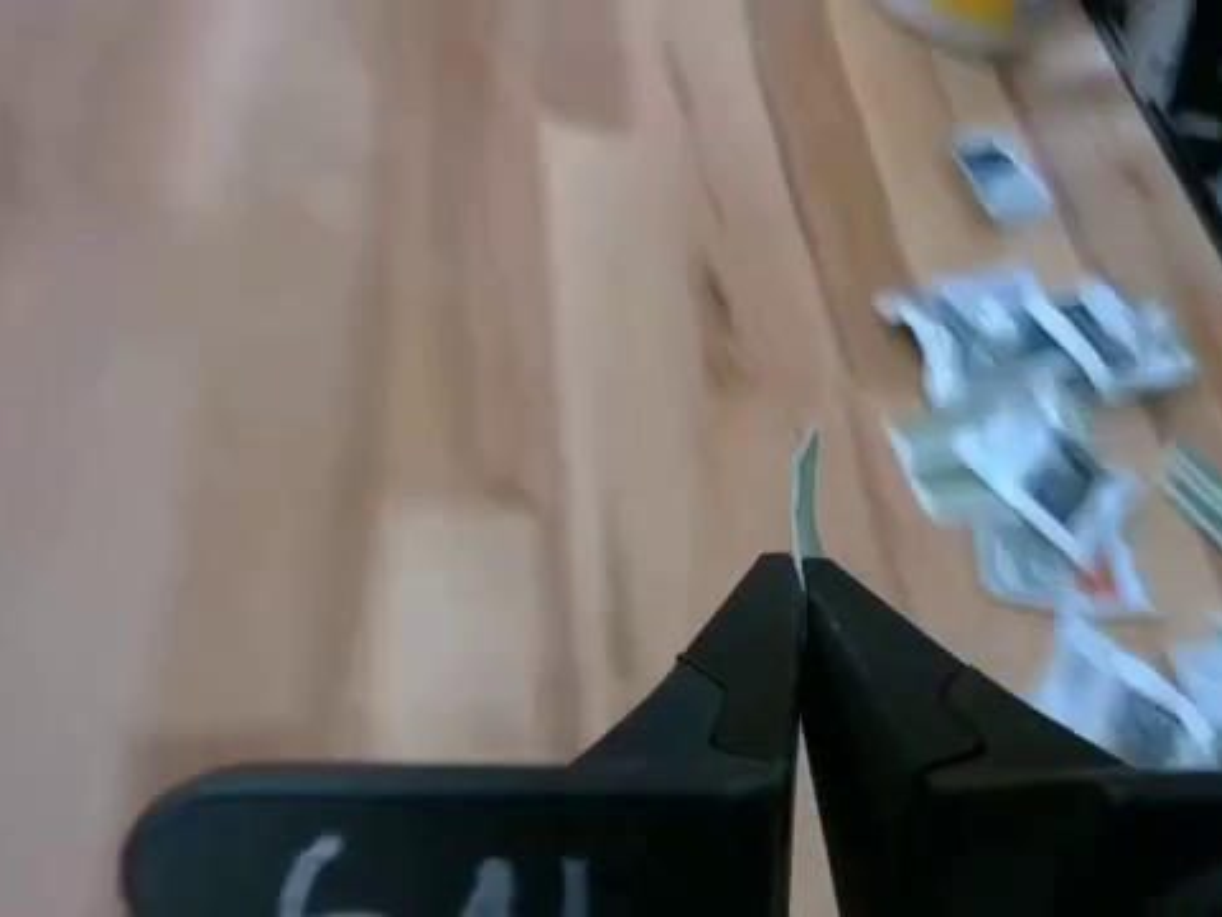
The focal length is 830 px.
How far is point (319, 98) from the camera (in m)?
0.25
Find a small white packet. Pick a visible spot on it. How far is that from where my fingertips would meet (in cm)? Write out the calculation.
Where the fingertips would meet: pixel (810, 610), depth ≈ 11.0 cm
Small white packet: pixel (1103, 691), depth ≈ 23.6 cm
Forward = object depth − fingertip depth = 23.6 − 11.0 = 12.6 cm
Right of the fingertips ≈ 9.6 cm
Down from the fingertips ≈ 4.6 cm
Straight-line distance = √(forward² + right² + down²) = √(12.6² + 9.6² + 4.6²) = 16.5 cm
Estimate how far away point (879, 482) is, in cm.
24.9
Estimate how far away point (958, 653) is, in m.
0.23
